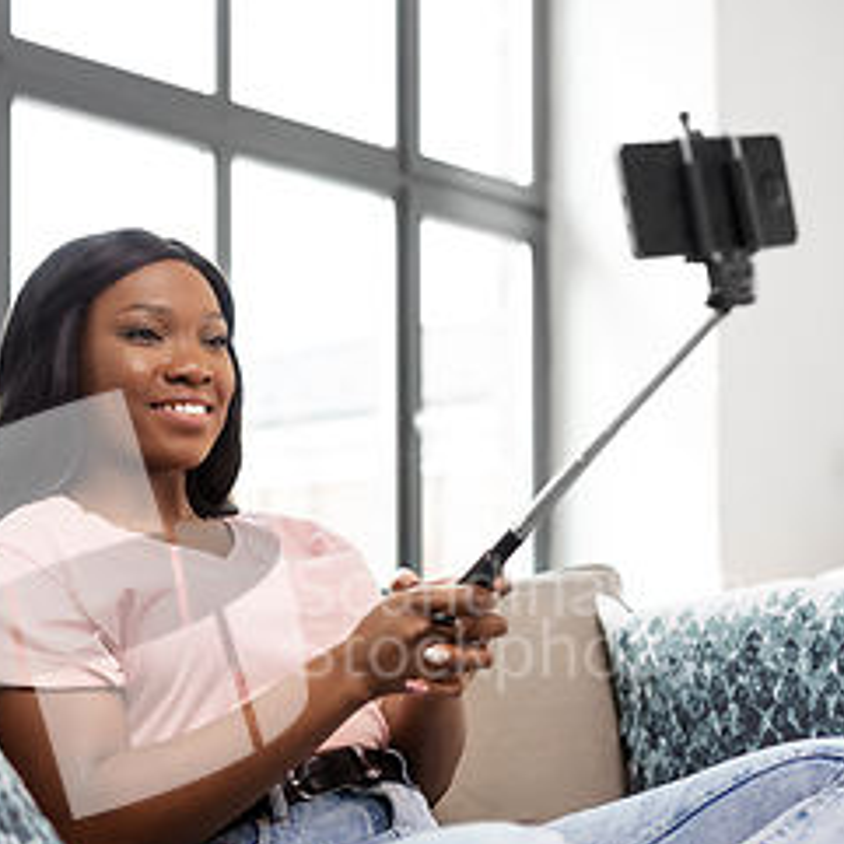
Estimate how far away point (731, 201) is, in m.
1.186
